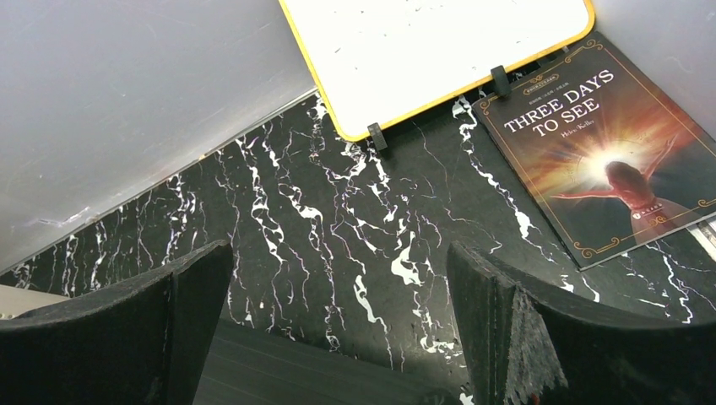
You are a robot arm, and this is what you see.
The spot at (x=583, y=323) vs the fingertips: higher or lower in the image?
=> In the image, the spot at (x=583, y=323) appears lower than the fingertips.
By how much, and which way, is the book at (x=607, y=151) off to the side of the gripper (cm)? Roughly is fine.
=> About 25 cm right, I think.
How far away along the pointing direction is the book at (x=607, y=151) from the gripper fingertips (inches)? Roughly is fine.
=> 7 in along the approach axis.
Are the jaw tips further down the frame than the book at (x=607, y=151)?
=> Yes.
